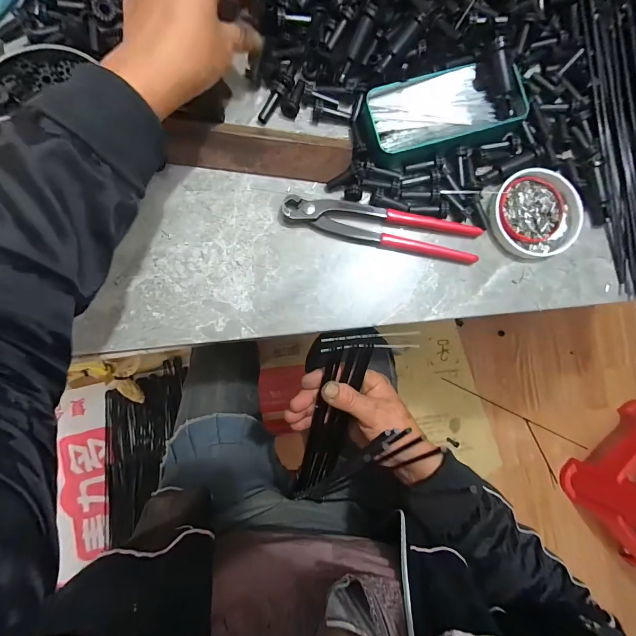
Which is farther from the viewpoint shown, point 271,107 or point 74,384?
point 74,384

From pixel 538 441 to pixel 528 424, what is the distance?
2.81 inches

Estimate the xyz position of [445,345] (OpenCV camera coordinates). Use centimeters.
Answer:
(43.8, 9.5, 116.3)

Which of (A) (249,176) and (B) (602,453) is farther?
(B) (602,453)

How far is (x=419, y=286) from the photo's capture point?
0.346m

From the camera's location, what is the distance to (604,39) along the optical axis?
0.357 m

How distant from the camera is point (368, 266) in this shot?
0.347m

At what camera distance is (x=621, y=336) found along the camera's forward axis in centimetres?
130.4

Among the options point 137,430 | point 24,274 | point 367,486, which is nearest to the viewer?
point 24,274

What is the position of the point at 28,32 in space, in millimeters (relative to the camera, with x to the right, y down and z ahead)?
(-284, -280, 333)

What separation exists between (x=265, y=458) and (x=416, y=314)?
14.18 inches

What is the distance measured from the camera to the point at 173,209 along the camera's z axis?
33.8 cm

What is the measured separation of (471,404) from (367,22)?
3.642 feet

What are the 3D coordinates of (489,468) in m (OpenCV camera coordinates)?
(0.594, 0.520, 1.172)

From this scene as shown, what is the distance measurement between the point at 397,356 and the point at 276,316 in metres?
0.875

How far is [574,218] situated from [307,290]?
28.8 centimetres

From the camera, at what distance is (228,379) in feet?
1.774

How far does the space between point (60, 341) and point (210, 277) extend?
142 mm

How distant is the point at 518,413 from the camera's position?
1239mm

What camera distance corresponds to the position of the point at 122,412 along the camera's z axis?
1.082 metres

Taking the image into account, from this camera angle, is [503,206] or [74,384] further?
[74,384]

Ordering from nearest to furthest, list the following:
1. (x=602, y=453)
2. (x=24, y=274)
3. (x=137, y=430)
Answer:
(x=24, y=274) < (x=137, y=430) < (x=602, y=453)

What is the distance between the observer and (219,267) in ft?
1.101
